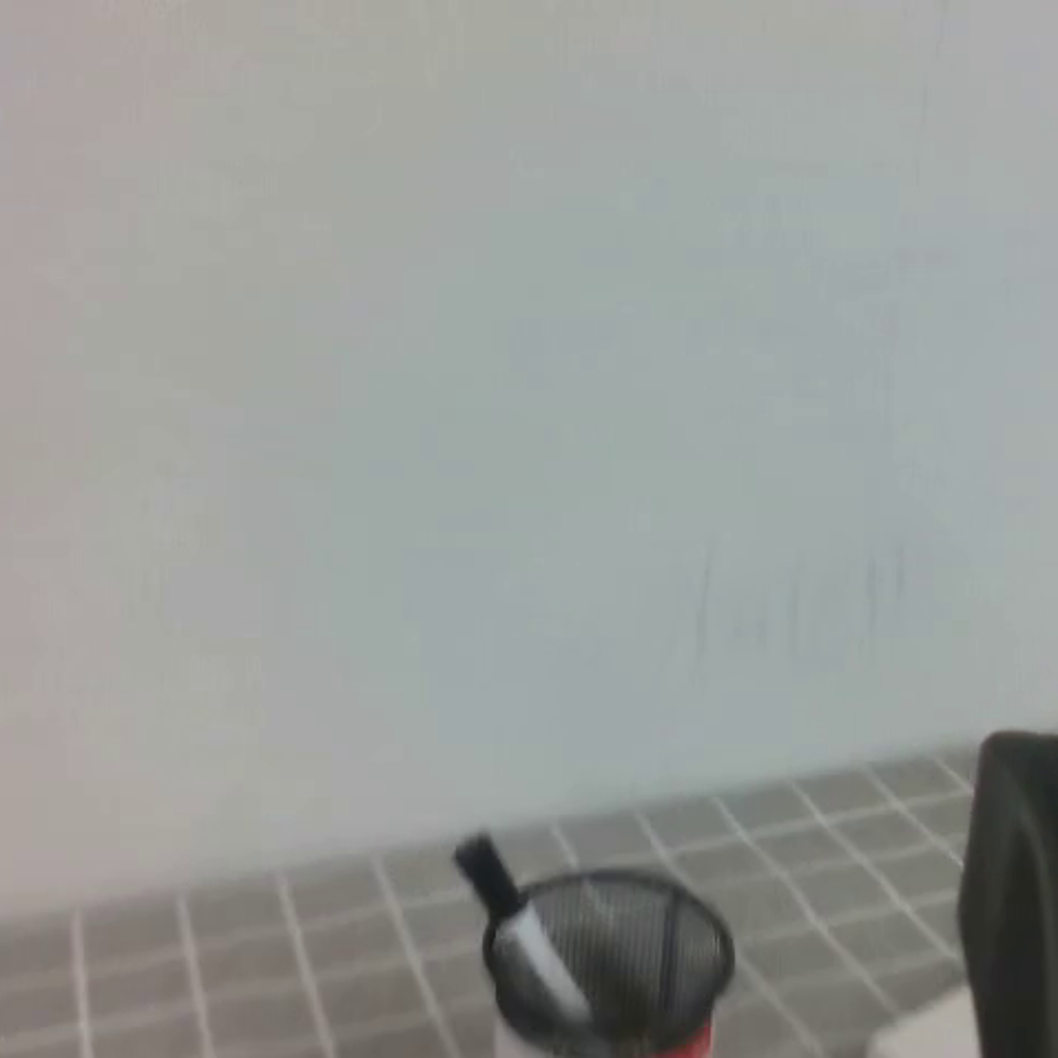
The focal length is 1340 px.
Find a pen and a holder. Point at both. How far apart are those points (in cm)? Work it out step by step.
Pen: pixel (492, 877), depth ≈ 49.6 cm
Holder: pixel (620, 955), depth ≈ 50.8 cm
Difference across the image ≈ 5.8 cm
Depth difference = 50.8 - 49.6 = 1.2 cm
Total distance = sqrt(difference across the image^2 + depth difference^2) = sqrt(5.8^2 + 1.2^2) = 5.9 cm
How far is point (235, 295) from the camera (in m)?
0.566
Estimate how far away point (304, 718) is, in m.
0.666
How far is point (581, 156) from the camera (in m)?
0.589
